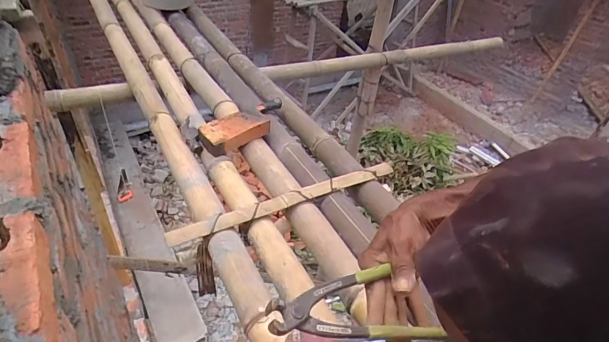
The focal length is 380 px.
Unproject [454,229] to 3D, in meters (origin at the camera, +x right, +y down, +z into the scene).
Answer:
(0.074, 0.029, 0.189)

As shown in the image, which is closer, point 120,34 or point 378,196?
point 378,196

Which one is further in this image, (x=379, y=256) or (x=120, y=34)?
(x=120, y=34)

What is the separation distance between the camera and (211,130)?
2.899 feet

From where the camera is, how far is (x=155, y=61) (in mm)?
1281

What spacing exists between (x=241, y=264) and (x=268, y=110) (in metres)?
0.523

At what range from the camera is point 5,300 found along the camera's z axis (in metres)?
0.317

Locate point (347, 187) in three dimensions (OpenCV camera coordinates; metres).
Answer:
(0.091, 0.035, 0.802)

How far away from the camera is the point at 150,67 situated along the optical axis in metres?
1.300

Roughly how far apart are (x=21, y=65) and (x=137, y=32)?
3.292ft

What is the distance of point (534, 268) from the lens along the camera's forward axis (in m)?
0.152

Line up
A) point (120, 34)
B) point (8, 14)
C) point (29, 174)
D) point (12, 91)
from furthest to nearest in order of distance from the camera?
point (120, 34) → point (8, 14) → point (12, 91) → point (29, 174)

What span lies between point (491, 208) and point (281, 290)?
0.517 metres

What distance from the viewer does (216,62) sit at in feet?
4.258

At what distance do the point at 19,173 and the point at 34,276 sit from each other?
6.60 inches

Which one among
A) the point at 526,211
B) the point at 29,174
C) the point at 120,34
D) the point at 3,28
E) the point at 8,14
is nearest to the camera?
the point at 526,211

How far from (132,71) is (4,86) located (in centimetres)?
76.2

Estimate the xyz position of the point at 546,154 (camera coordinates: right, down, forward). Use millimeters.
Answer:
(120, -8, 188)

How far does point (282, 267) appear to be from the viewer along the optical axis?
0.652 metres

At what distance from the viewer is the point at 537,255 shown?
0.153 metres

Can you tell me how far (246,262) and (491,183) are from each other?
52.4 centimetres

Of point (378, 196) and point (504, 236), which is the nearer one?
point (504, 236)

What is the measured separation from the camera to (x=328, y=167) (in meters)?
0.913
